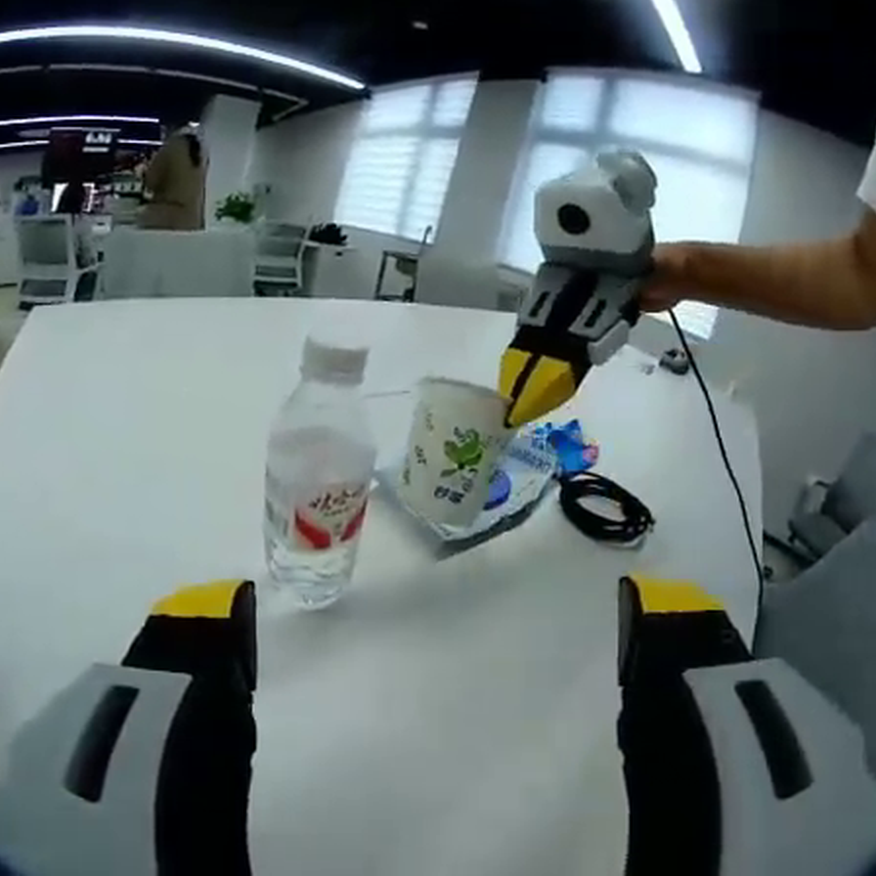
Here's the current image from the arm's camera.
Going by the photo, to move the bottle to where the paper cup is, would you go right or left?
right
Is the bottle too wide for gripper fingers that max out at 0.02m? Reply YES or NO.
YES
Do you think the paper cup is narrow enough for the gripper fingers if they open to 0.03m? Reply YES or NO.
NO
